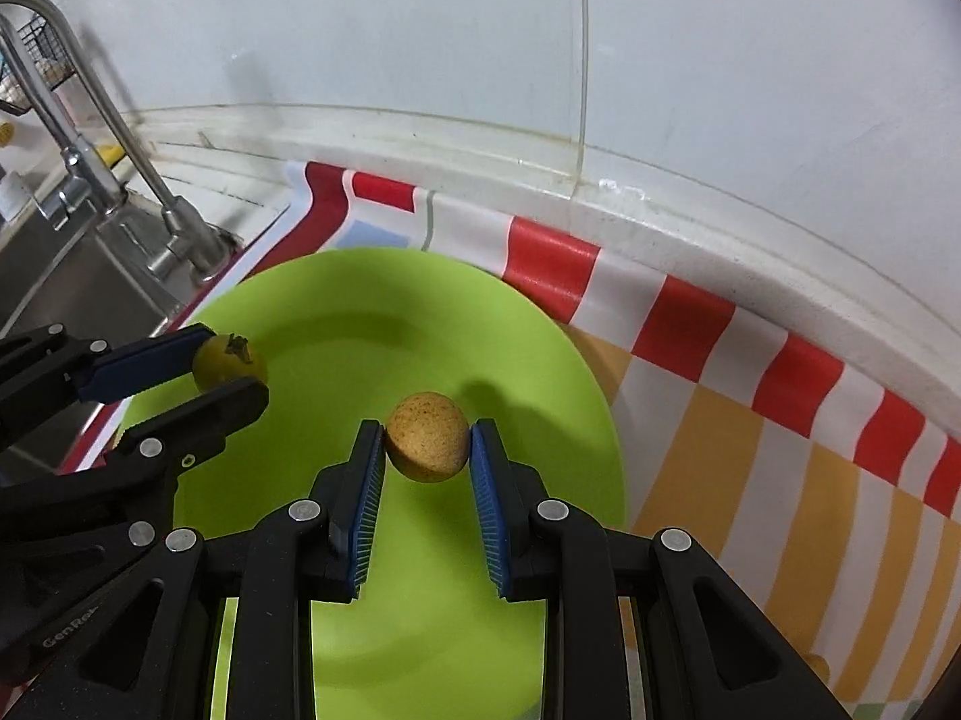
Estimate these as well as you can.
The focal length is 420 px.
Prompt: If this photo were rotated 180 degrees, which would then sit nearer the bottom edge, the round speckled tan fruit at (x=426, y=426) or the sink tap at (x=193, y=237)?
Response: the sink tap

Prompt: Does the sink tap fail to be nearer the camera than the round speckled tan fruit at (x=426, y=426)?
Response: yes

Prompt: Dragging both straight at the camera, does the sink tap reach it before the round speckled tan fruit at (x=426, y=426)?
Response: no

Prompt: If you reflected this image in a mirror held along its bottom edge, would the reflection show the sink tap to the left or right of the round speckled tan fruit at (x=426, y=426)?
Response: left

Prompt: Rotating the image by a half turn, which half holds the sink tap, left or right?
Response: right

